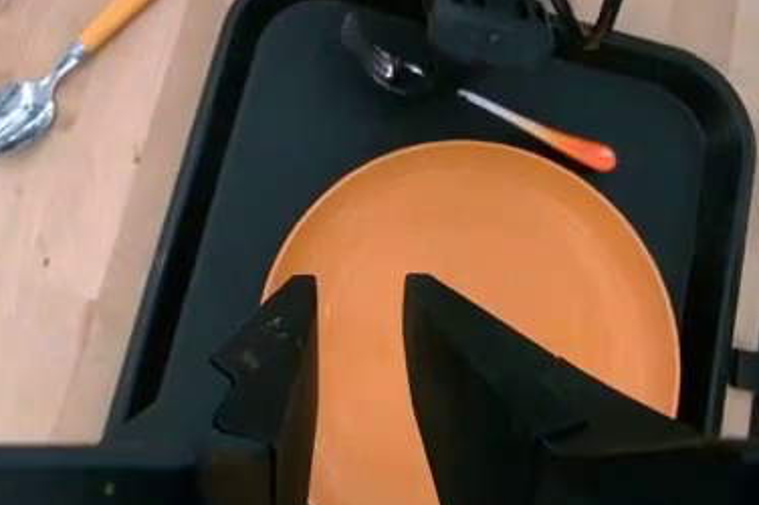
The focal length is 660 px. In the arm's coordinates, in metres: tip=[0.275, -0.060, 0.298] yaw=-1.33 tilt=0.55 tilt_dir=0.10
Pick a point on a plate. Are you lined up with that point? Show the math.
Plate: pixel (473, 213)
Spot straight below the gripper: (290, 314)
Offset right in the image ~ 0.114 m
Offset up in the image ~ 0.063 m
Image right, in the arm's axes = (cos(yaw), sin(yaw)) = (cos(-1.33), sin(-1.33)) = (0.238, -0.971)
Image up, in the arm's axes = (-sin(yaw), cos(yaw)) = (0.971, 0.238)
Move = offset right * image right + offset up * image up = 0.114 * (0.238, -0.971) + 0.063 * (0.971, 0.238) = (0.088, -0.096) m
Target = tip + move = (0.275, -0.060) + (0.088, -0.096) = (0.363, -0.156) m
Distance to move = sqrt(0.088**2 + (-0.096)**2) = 0.130 m
Lined up (within 0.02 m)? 0.130 >= 0.02, so no
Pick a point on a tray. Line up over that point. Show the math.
Tray: pixel (297, 120)
Spot straight below the gripper: (290, 314)
Offset right in the image ~ 0.004 m
Offset up in the image ~ 0.124 m
Image right, in the arm's axes = (cos(yaw), sin(yaw)) = (cos(-1.33), sin(-1.33)) = (0.238, -0.971)
Image up, in the arm's axes = (-sin(yaw), cos(yaw)) = (0.971, 0.238)
Move = offset right * image right + offset up * image up = 0.004 * (0.238, -0.971) + 0.124 * (0.971, 0.238) = (0.121, 0.026) m
Target = tip + move = (0.275, -0.060) + (0.121, 0.026) = (0.396, -0.034) m
Distance to move = sqrt(0.121**2 + 0.026**2) = 0.124 m
Lined up before the move (within 0.02 m)? 0.124 >= 0.02, so no
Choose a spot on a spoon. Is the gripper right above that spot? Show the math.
Spoon: pixel (11, 120)
Spot straight below the gripper: (290, 314)
Offset right in the image ~ -0.173 m
Offset up in the image ~ 0.116 m
Image right, in the arm's axes = (cos(yaw), sin(yaw)) = (cos(-1.33), sin(-1.33)) = (0.238, -0.971)
Image up, in the arm's axes = (-sin(yaw), cos(yaw)) = (0.971, 0.238)
Move = offset right * image right + offset up * image up = -0.173 * (0.238, -0.971) + 0.116 * (0.971, 0.238) = (0.071, 0.196) m
Target = tip + move = (0.275, -0.060) + (0.071, 0.196) = (0.346, 0.136) m
Distance to move = sqrt(0.071**2 + 0.196**2) = 0.208 m
Lined up (within 0.02 m)? 0.208 >= 0.02, so no
